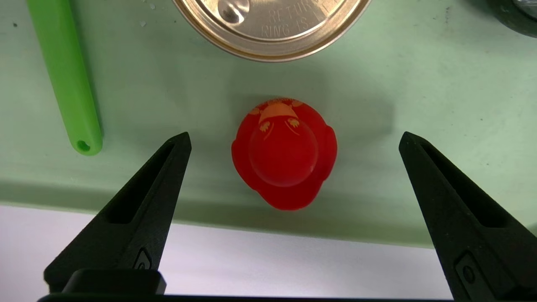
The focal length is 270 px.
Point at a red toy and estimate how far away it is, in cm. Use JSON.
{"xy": [284, 147], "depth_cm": 9.4}
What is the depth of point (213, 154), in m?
0.14
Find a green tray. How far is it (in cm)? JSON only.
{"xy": [428, 74], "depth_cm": 12.0}
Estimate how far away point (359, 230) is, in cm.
15.4
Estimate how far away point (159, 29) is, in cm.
11.4
